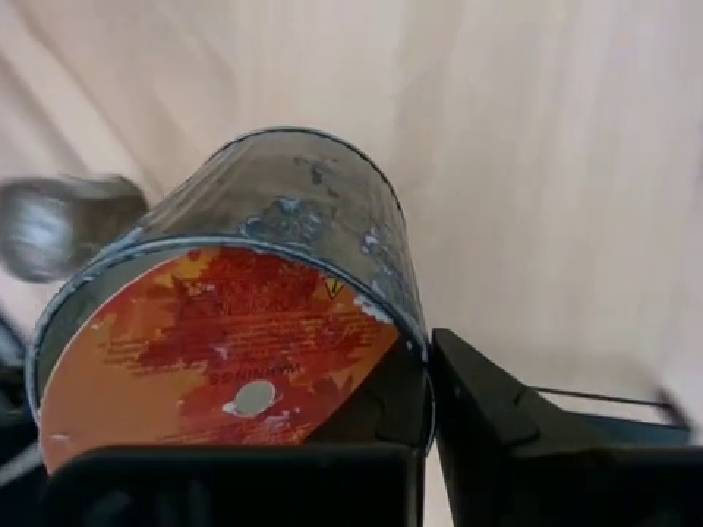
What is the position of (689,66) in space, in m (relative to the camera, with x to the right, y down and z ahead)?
(0.128, -0.075, 0.173)

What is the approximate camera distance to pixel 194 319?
0.343ft

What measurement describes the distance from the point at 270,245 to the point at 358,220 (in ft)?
0.101

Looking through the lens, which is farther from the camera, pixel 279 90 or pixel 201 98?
pixel 201 98

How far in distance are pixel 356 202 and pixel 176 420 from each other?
6.4 centimetres

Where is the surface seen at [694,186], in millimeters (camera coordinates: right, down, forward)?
(136, -31, 180)

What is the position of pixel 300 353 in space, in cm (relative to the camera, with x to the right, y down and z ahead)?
(-1.1, 2.1, 11.0)

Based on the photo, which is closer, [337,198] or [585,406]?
[337,198]

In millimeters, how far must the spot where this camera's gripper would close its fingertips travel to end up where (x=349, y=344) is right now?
17

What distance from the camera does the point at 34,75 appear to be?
426mm

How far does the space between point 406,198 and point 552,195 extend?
63 millimetres

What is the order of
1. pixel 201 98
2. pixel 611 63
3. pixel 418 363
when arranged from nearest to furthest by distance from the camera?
pixel 418 363 < pixel 611 63 < pixel 201 98

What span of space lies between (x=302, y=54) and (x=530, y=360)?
173mm

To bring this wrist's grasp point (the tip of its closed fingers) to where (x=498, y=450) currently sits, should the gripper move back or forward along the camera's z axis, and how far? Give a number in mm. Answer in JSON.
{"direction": "back", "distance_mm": 50}

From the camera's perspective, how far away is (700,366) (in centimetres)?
32.2

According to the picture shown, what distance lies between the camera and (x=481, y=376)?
7.8cm

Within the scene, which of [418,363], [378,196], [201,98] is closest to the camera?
[418,363]

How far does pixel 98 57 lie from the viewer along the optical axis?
0.405m

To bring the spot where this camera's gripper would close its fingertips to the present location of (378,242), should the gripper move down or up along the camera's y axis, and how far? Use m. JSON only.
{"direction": "up", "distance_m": 0.024}

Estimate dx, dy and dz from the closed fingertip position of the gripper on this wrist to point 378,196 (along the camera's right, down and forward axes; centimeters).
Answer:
(-0.9, -3.9, 3.1)

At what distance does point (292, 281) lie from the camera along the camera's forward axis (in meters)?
0.106

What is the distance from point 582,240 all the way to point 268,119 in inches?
5.97

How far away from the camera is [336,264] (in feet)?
0.271

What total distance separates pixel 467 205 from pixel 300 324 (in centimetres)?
12.4

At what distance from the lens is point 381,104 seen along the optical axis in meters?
0.210

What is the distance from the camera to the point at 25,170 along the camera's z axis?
450mm

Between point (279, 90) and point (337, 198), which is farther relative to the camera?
point (279, 90)
